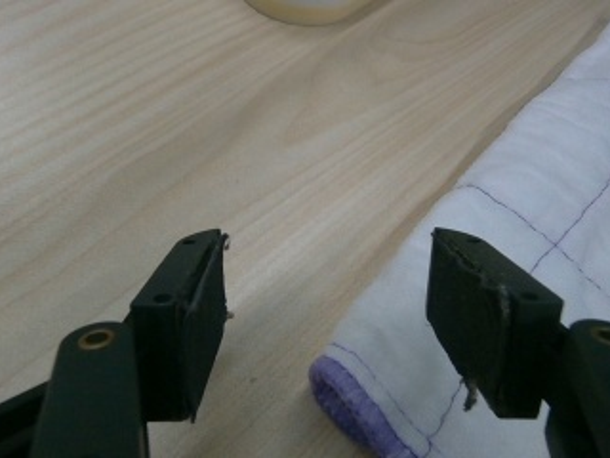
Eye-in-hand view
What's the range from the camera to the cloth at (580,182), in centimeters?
17.1 cm
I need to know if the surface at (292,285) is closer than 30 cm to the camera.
yes
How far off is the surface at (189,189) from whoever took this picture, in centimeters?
14.7 cm
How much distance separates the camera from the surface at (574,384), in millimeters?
61 mm
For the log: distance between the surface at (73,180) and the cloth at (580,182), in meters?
0.196 m
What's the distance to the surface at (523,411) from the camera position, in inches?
2.9 in
